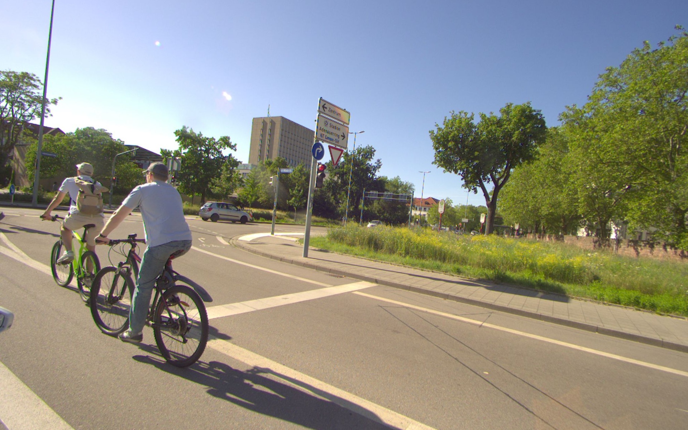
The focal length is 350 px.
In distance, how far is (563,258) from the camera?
40.3ft

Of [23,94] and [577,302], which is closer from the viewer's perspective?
[577,302]

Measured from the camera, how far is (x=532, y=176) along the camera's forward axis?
44.9m

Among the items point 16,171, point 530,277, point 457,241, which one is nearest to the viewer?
point 530,277

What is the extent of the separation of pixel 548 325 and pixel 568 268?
5.57 meters

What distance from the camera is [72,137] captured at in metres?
37.8

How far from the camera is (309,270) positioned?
10.5m

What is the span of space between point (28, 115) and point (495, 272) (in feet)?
218

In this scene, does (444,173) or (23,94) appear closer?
(444,173)

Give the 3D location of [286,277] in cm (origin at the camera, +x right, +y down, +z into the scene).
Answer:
(-149, 127, 890)

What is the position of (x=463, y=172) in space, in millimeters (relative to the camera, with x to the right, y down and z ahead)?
(9292, -3918, 27782)

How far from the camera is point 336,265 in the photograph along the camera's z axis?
11.3m

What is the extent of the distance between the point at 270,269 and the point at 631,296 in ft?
31.4

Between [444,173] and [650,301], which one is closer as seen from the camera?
[650,301]

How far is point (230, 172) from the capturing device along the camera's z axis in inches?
2122

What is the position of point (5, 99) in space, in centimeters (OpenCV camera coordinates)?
(-5013, -1779, 5210)

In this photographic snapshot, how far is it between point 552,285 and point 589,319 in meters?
2.86

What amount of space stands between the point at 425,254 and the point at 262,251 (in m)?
6.19

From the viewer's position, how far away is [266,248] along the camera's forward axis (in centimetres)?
1376

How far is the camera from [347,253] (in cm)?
1385

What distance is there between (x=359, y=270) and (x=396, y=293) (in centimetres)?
231

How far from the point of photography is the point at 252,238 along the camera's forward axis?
17006mm

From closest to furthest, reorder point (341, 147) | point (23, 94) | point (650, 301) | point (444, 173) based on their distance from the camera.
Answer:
point (650, 301), point (341, 147), point (444, 173), point (23, 94)
